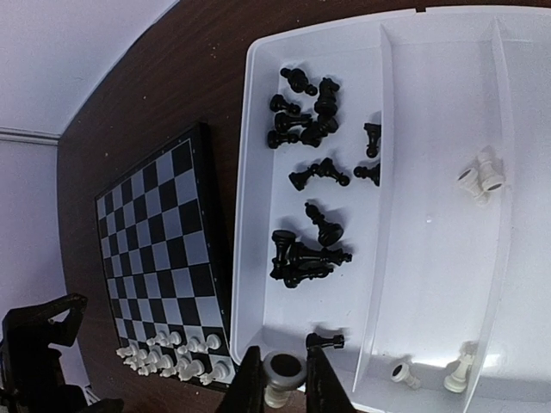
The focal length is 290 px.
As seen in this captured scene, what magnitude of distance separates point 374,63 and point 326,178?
0.322 feet

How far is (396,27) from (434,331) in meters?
0.21

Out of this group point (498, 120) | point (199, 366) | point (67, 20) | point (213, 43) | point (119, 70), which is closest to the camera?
point (498, 120)

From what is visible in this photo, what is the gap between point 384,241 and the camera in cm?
18.8

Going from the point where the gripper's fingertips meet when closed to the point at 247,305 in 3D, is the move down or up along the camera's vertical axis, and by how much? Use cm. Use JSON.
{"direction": "down", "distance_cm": 3.0}

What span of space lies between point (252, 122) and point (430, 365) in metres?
0.23

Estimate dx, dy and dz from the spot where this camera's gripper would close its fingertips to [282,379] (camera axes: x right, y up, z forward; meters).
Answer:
(-0.001, 0.000, -0.013)

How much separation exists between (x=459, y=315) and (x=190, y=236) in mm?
248

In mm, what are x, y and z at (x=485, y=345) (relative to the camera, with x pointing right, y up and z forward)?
(132, -91, 140)

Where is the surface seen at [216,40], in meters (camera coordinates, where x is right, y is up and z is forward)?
(-0.074, 0.189, 0.296)

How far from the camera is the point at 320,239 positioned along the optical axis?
0.21m

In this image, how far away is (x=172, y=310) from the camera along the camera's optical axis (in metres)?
0.30

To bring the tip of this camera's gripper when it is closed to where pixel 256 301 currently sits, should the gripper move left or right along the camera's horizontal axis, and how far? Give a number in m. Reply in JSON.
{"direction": "left", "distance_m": 0.023}

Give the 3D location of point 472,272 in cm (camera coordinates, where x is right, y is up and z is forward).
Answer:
(12.8, -4.5, 16.2)

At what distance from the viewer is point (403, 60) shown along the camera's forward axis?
185mm

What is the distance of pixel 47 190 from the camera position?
632 mm

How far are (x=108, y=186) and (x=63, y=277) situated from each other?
43.9 cm

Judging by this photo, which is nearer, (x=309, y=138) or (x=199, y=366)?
(x=309, y=138)

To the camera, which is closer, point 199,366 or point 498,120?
point 498,120

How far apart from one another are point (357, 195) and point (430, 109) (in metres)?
0.08

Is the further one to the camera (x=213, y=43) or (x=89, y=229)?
(x=89, y=229)

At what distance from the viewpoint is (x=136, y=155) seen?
1.235ft

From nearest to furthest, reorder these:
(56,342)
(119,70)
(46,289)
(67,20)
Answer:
1. (56,342)
2. (67,20)
3. (119,70)
4. (46,289)

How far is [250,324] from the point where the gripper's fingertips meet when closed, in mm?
159

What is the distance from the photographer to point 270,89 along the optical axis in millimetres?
233

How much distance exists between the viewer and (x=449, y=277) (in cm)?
17.1

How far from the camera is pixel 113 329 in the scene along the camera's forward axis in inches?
16.94
